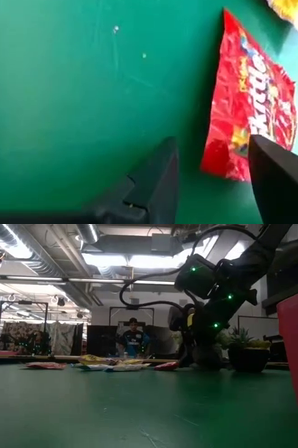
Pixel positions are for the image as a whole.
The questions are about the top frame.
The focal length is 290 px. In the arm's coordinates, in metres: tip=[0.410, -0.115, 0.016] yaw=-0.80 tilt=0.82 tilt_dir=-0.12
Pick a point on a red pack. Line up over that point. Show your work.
Red pack: at (249, 108)
Where the gripper would land: (176, 150)
Gap right in the image ≈ 0.032 m
Gap up in the image ≈ 0.018 m
Image right, in the arm's axes = (cos(yaw), sin(yaw)) = (cos(-0.80), sin(-0.80)) = (0.697, -0.717)
Image up, in the arm's axes = (-sin(yaw), cos(yaw)) = (0.717, 0.697)
Move = gap right * image right + gap up * image up = 0.032 * (0.697, -0.717) + 0.018 * (0.717, 0.697) = (0.035, -0.010) m
New position = tip + move = (0.410, -0.115) + (0.035, -0.010) = (0.445, -0.125) m
Distance to move = sqrt(0.035^2 + (-0.010)^2) = 0.036 m
Lined up already (within 0.02 m)? 0.036 >= 0.02, so no
